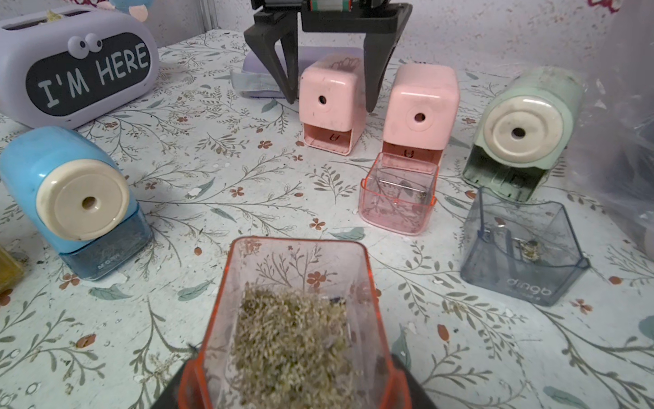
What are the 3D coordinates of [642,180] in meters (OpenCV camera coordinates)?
(0.212, -0.015, 0.231)

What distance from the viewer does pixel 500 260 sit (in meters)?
0.199

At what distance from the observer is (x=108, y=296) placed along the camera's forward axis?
0.630 ft

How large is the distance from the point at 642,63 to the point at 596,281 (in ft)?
0.462

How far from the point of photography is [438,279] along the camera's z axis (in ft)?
0.727

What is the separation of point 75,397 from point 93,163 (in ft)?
0.401

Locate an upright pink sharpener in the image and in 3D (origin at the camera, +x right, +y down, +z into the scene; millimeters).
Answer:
(327, 104), at (-1, -86, 282)

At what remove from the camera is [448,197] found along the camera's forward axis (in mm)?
287

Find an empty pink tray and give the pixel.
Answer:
(397, 195)

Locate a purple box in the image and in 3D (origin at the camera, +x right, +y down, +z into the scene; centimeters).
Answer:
(60, 67), at (-30.3, -14.5, 31.0)

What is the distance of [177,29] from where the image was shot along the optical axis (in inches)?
26.27

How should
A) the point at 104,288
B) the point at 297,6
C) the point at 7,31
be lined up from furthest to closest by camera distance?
the point at 7,31 → the point at 297,6 → the point at 104,288

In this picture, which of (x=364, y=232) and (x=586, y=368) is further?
(x=364, y=232)

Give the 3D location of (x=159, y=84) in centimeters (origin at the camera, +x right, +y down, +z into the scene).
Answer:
(-26.8, -17.8, 45.3)

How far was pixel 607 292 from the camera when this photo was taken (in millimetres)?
222

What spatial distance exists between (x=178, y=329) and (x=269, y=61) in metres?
0.213

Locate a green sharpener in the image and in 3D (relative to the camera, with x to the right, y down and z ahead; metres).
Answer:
(524, 128), at (0.139, -0.051, 0.234)

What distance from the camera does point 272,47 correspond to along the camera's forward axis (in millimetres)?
260

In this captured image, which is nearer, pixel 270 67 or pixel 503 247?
pixel 503 247

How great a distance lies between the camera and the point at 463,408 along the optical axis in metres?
0.164

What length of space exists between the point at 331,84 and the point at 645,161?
0.736 ft
